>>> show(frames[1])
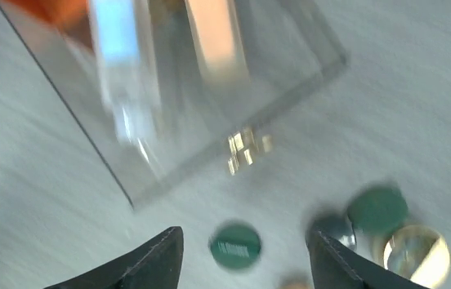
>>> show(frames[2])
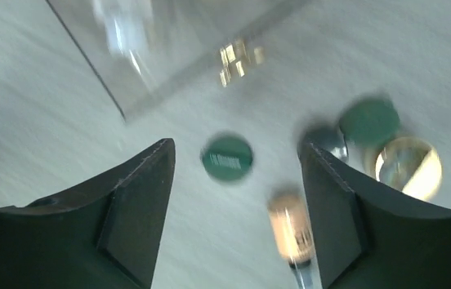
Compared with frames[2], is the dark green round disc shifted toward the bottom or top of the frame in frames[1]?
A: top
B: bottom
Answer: B
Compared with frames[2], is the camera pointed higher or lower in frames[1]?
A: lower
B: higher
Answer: B
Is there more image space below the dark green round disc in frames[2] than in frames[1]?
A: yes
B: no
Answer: A
